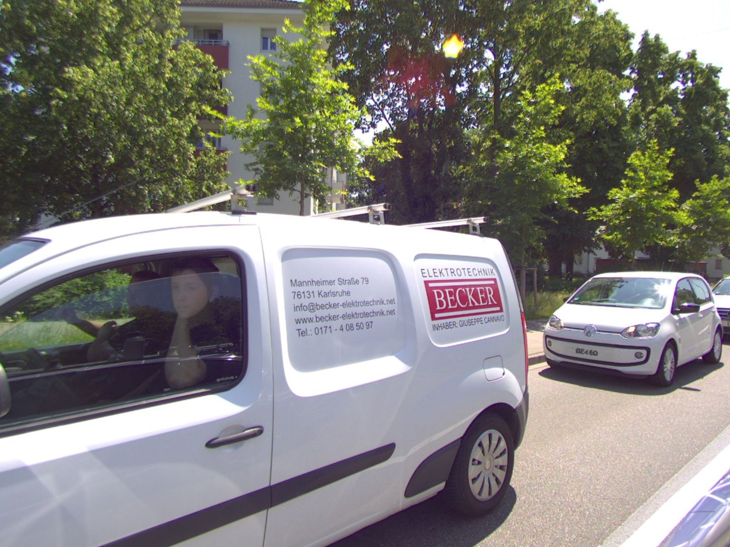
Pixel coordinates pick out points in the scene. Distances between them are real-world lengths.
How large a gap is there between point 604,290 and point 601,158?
23.4m

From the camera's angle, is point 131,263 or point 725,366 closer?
point 131,263

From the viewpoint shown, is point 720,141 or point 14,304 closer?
point 14,304

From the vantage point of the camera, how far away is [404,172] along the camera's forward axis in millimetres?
16238

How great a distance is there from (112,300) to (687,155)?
38816mm

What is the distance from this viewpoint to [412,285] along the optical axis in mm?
2576

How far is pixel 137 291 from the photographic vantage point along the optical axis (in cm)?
167

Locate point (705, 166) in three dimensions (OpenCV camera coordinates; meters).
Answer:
(22.70, -6.89, 31.32)

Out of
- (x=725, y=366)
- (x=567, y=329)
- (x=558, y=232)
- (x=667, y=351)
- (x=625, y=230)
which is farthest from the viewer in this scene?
(x=558, y=232)

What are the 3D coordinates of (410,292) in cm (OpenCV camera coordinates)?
(25, 10, 252)

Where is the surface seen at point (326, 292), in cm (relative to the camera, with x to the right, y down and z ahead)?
(-18, 8, 217)

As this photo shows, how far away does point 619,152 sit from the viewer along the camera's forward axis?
24.2m

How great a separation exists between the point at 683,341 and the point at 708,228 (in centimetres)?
2167

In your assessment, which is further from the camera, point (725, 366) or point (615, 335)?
point (725, 366)

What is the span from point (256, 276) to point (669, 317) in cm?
621

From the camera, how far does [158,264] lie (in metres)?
1.77

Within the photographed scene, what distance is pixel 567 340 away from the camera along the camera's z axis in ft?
21.8

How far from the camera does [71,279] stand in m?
1.49

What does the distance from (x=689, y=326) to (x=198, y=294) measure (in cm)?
694

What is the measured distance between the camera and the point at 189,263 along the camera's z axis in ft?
6.52

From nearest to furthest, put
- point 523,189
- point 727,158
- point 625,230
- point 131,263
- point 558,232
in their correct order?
point 131,263
point 523,189
point 625,230
point 558,232
point 727,158

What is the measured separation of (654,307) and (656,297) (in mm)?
1214

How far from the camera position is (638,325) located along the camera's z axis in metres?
6.22
